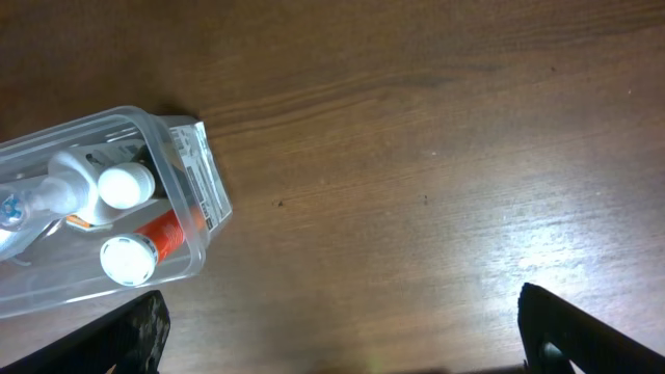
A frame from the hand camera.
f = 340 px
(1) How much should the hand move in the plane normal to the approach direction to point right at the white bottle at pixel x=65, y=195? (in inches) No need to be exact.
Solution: It's 7 inches to the left and 1 inch down in the gripper's frame.
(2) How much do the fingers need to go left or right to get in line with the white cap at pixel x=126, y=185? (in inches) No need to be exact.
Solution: 5 inches to the left or so.
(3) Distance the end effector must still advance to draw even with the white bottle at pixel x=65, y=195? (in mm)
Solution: 129 millimeters from the fingertips.
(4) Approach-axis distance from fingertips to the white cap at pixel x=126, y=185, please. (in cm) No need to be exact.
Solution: Something like 13 centimeters.
